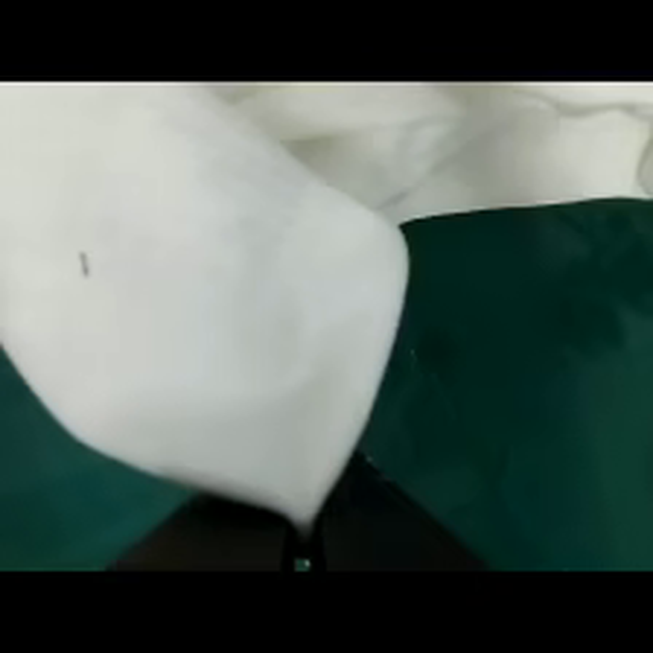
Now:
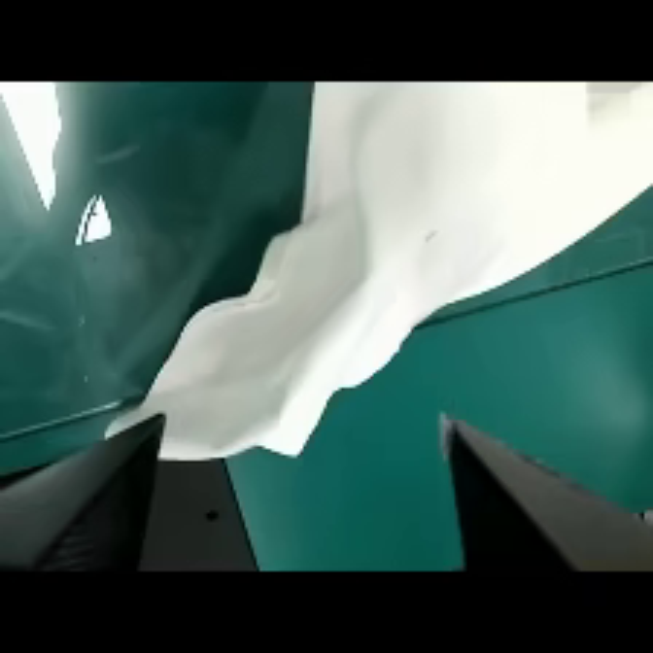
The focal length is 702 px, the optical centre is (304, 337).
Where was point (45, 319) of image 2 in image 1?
out of view
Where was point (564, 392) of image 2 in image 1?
out of view
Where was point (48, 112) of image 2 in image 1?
out of view
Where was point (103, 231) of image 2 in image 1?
out of view
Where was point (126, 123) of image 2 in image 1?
out of view
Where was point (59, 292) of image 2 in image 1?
out of view
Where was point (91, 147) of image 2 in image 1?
out of view
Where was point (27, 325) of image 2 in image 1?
out of view
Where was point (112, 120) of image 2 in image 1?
out of view
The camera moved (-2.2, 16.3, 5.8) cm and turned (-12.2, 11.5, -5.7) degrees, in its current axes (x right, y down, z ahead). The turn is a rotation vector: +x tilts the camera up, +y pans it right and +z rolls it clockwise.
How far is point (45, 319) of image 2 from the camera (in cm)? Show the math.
Same point in image 1: out of view, so can't triangulate
Estimated depth ≈ 30.9 cm
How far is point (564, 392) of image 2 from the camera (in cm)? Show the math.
Same point in image 1: out of view, so can't triangulate
Estimated depth ≈ 39.6 cm
